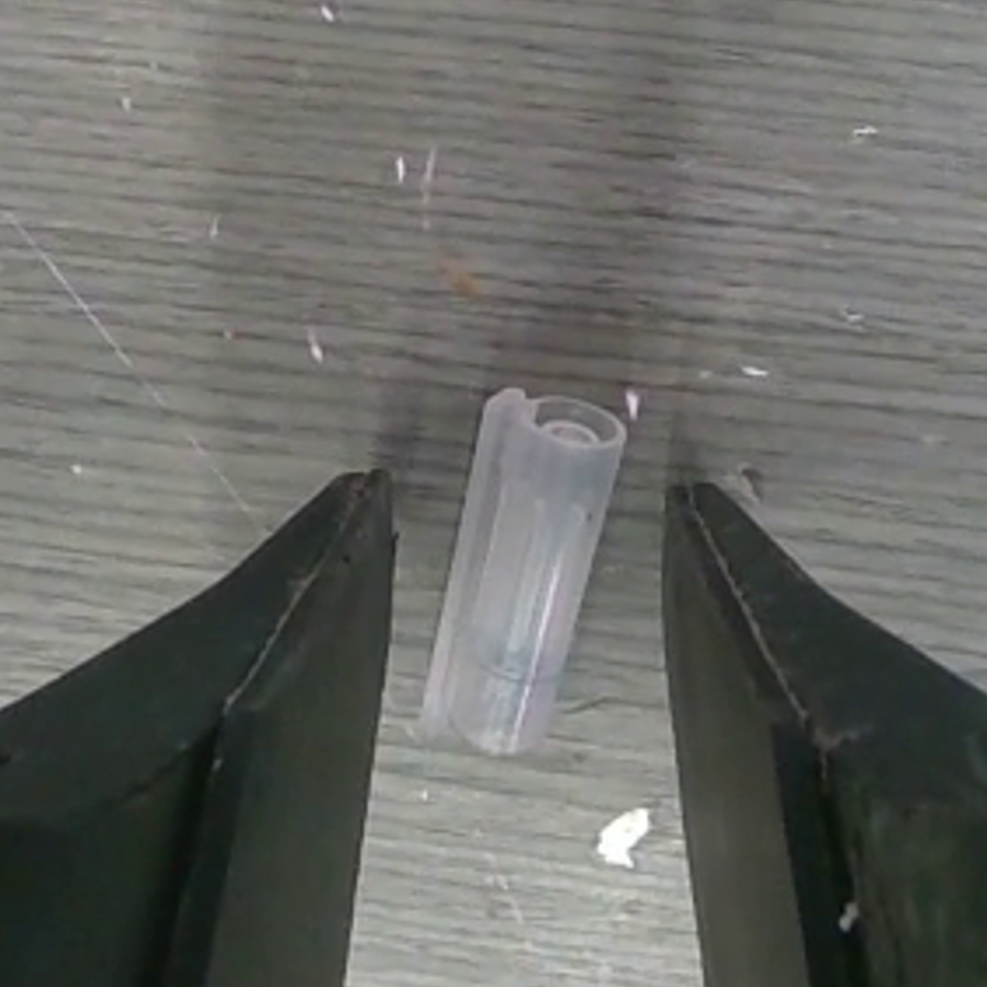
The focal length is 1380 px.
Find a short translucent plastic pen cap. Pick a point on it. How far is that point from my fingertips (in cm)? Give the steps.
Where the fingertips would meet: at (524, 510), depth ≈ 14.9 cm
Short translucent plastic pen cap: at (544, 470), depth ≈ 14.4 cm
Forward = object depth − fingertip depth = 14.4 − 14.9 = -0.5 cm
Right of the fingertips ≈ 0.2 cm
Down from the fingertips ≈ -0.5 cm
Distance = √(forward² + right² + down²) = √((-0.5)² + 0.2² + (-0.5)²) = 0.7 cm
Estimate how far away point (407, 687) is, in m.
0.16
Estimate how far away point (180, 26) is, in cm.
13.7
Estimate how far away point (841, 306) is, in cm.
14.0
